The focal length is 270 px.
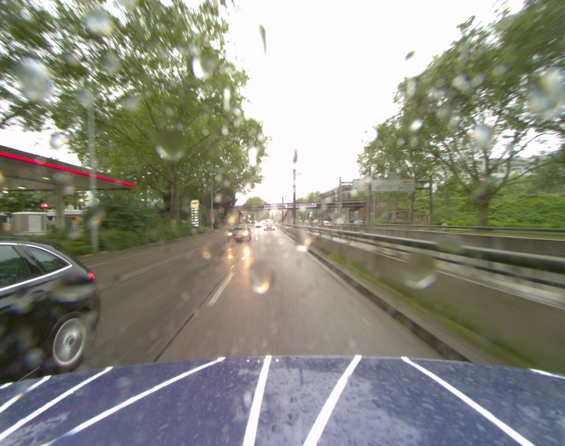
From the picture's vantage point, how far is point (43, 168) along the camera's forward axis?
1607 centimetres

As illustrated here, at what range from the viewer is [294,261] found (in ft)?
35.2

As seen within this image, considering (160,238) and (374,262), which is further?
(160,238)

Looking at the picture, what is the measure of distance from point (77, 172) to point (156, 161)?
11.6 metres

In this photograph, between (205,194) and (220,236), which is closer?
(220,236)

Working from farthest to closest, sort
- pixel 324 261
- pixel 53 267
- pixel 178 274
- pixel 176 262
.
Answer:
pixel 176 262 > pixel 324 261 > pixel 178 274 > pixel 53 267

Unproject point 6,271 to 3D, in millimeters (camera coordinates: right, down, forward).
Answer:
(-2567, 454, 2327)

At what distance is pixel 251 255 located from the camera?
1311cm

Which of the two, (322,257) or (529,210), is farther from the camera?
(529,210)

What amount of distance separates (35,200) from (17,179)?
29.4m

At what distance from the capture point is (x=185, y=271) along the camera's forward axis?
916 centimetres

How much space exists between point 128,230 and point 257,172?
3596 centimetres

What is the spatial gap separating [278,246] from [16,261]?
559 inches

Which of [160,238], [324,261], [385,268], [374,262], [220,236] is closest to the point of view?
[385,268]

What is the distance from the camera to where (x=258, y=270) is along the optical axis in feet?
29.4

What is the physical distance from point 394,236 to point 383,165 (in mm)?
22086

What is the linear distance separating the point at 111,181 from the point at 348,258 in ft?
76.5

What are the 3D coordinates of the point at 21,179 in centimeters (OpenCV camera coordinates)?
(-2000, -335, 1924)

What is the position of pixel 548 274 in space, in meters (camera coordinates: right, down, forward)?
(9.71, 1.90, 10.27)

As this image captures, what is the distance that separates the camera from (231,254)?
13.5 meters

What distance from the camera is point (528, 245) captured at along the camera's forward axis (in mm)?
10956

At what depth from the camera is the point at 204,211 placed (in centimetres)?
5330

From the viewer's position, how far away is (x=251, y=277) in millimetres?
7904
